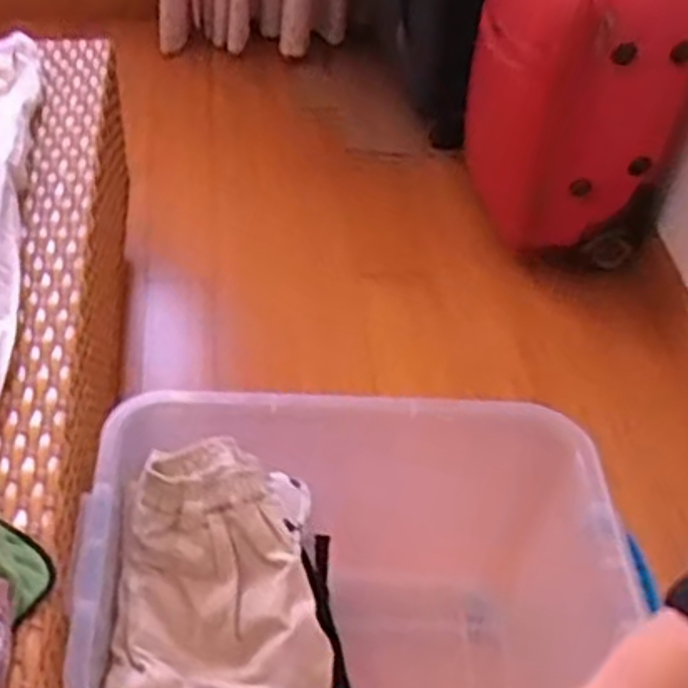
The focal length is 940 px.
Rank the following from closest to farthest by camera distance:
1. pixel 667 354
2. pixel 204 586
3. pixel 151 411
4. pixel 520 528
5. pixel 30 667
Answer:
pixel 30 667
pixel 204 586
pixel 151 411
pixel 520 528
pixel 667 354

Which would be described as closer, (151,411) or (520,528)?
(151,411)

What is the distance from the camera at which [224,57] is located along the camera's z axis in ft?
7.649

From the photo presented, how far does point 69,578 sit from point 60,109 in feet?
2.528

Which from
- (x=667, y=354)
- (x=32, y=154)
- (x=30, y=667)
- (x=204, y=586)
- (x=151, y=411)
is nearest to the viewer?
(x=30, y=667)

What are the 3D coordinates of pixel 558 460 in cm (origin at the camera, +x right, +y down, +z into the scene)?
(23.9, 13.3, 110.0)

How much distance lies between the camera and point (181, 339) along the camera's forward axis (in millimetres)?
1770

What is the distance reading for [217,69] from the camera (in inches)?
91.39

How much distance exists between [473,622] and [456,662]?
0.212 feet

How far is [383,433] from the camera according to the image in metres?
1.101

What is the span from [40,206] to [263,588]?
61.5 cm

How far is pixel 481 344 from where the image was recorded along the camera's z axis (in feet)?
5.957

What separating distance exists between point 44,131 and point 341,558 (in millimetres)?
731

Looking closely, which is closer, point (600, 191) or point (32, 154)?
point (32, 154)

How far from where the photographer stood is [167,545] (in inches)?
36.64

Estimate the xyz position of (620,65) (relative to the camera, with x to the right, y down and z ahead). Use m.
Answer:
(0.409, -0.417, 1.497)

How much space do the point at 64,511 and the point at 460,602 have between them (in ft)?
1.853

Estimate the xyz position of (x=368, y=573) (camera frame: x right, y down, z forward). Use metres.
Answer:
(0.029, 0.296, 1.209)

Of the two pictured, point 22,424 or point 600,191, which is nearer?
point 22,424

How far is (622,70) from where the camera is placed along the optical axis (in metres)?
1.509

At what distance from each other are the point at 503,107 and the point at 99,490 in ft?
3.472

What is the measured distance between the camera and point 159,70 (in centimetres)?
223.6

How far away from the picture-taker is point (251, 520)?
0.930 m
